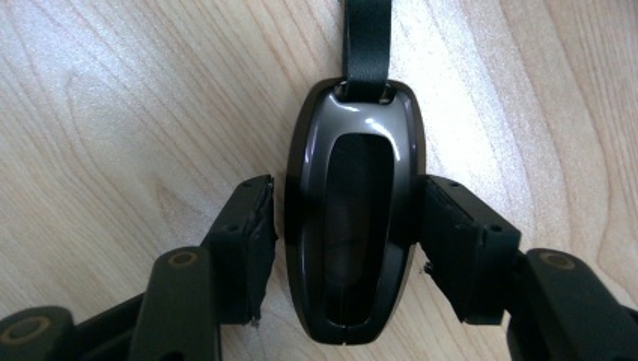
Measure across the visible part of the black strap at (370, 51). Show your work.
True size ≈ 1.1 cm
Edges: (343, 51), (388, 51)
Apparent size = 388 − 343 = 45 px
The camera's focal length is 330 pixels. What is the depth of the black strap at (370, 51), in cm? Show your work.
Distance = focal length × true size / apparent size = 330 × 1.1 / 45 = 8.1 cm
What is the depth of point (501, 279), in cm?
6.8
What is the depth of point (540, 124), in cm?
10.6
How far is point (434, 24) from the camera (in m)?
0.097
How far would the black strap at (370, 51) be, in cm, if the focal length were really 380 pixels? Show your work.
Distance = focal length × true size / apparent size = 380 × 1.1 / 45 = 9.3 cm
